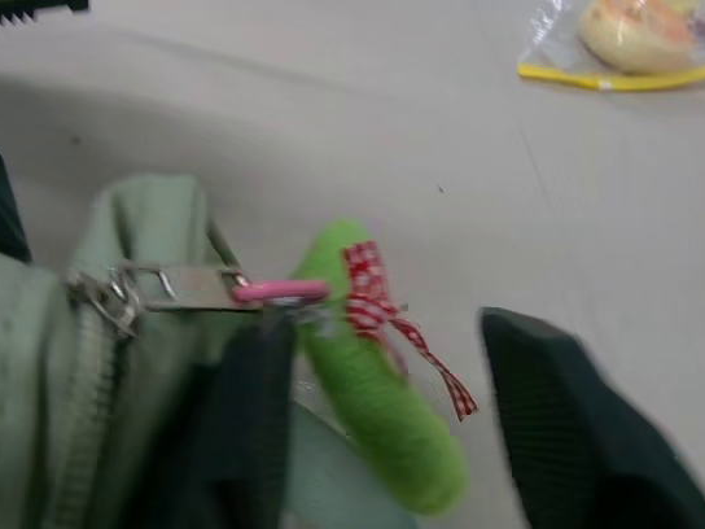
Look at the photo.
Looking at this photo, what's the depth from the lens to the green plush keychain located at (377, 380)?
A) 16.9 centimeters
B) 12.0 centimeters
B)
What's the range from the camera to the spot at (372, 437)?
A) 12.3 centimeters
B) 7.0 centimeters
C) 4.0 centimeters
A)
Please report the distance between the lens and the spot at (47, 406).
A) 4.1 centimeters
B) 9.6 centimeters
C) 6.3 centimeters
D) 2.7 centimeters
C)
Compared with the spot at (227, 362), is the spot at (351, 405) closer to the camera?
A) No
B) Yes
A)
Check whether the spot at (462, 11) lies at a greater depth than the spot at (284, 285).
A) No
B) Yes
B)
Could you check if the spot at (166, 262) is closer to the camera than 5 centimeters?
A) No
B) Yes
A)
